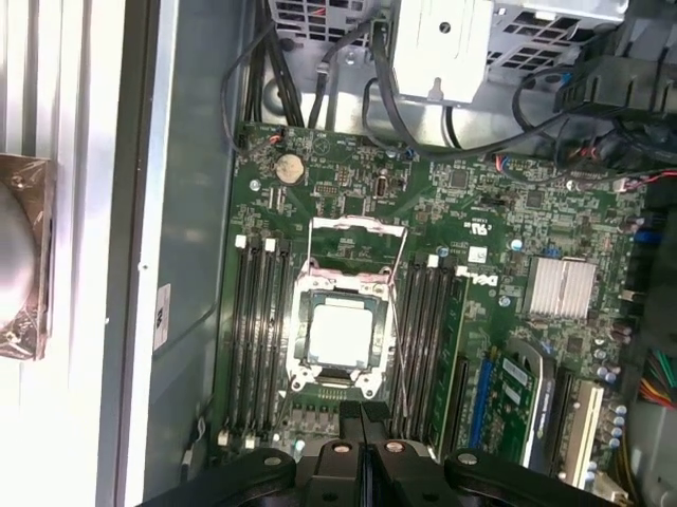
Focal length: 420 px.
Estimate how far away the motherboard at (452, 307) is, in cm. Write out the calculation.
True size ≈ 30.8 cm
Edge pixels: (223, 289), (623, 322)
Size in the image = √((623 - 223)² + (322 - 289)²) = 401 px
Distance = focal length · true size / size in the image = 420 · 30.8 / 401 = 32.3 cm
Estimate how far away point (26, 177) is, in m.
0.313
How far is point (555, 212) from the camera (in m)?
0.312
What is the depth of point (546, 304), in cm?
30.9
